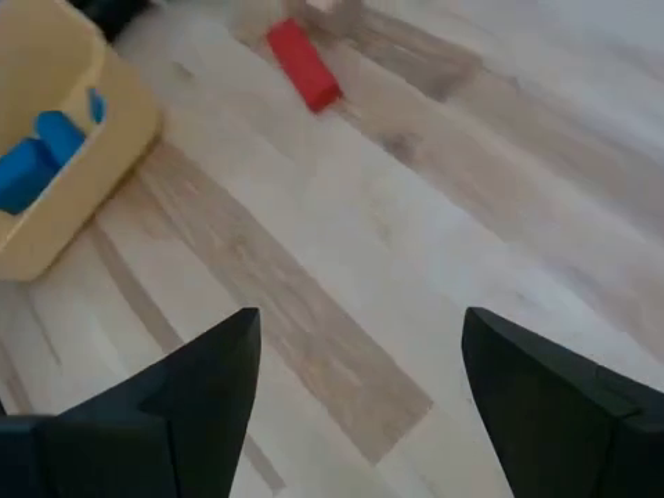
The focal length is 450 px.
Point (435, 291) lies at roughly 24.8 centimeters from the camera.
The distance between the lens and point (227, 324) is 9.3 centimeters.
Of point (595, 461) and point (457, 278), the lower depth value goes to point (595, 461).
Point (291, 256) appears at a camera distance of 28.3 centimeters.
